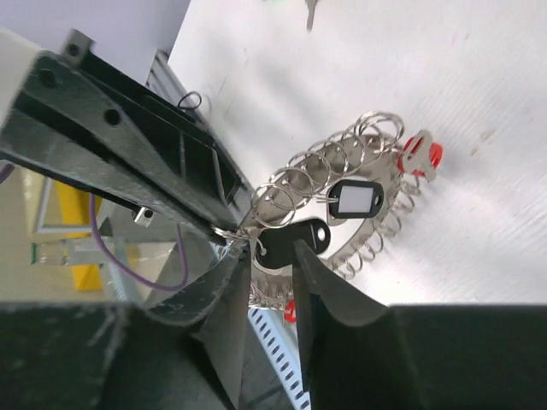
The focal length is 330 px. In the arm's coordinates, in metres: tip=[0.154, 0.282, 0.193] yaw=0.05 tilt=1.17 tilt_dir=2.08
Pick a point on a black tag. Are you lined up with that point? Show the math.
Black tag: pixel (357, 198)
Where the gripper would land, going straight down: (429, 242)
Error right in the image ~ 0.007 m (measured in the arm's xy plane; from this camera angle, the point appears left of the landing spot)
Error up in the image ~ 0.027 m
Image right, in the arm's axes = (cos(yaw), sin(yaw)) = (cos(0.05), sin(0.05)) = (0.999, 0.050)
Image up, in the arm's axes = (-sin(yaw), cos(yaw)) = (-0.050, 0.999)
Move = error right * image right + error up * image up = 0.007 * (0.999, 0.050) + 0.027 * (-0.050, 0.999) = (0.006, 0.027) m
Goal = tip + move = (0.154, 0.282) + (0.006, 0.027) = (0.160, 0.309) m
Length of the move = sqrt(0.006**2 + 0.027**2) = 0.028 m
Lined up (within 0.02 m)? 0.028 >= 0.02, so no
